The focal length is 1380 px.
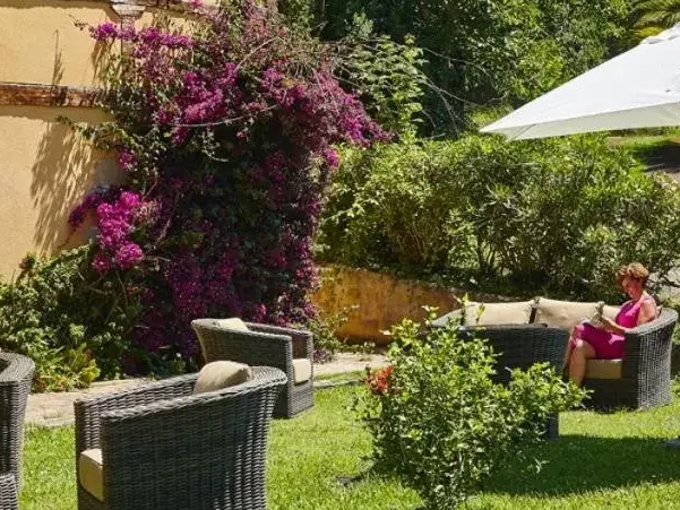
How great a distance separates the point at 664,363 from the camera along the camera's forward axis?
10858mm

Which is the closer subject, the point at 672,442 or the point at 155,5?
the point at 672,442

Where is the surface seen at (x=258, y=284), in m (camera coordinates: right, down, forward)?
(-0.84, 0.30, 14.16)

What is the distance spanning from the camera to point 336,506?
752 centimetres

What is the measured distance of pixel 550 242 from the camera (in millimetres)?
15276

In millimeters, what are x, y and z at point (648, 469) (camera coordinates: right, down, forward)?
(1837, 1278, 8148)

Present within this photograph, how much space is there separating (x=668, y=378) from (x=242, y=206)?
4.95 meters

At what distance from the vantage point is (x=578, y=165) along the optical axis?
15.1 metres

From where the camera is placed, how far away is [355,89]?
1510 cm

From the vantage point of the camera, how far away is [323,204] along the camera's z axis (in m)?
15.0

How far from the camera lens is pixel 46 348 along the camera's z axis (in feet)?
41.7

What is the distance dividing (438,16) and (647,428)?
16357 millimetres

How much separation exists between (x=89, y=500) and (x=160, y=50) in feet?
24.8

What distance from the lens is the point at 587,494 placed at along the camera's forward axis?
758cm

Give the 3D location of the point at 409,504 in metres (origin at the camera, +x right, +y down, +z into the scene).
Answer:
(0.37, 1.34, 7.40)

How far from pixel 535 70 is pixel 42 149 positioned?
1690 cm

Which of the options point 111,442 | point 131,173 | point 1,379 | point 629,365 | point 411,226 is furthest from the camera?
point 411,226

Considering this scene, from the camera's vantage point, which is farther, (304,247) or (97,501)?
(304,247)

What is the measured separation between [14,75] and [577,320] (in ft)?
18.7

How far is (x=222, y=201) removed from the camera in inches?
551

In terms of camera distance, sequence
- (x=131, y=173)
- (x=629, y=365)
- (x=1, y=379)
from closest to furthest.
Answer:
(x=1, y=379) → (x=629, y=365) → (x=131, y=173)

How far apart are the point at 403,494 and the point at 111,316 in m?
6.21
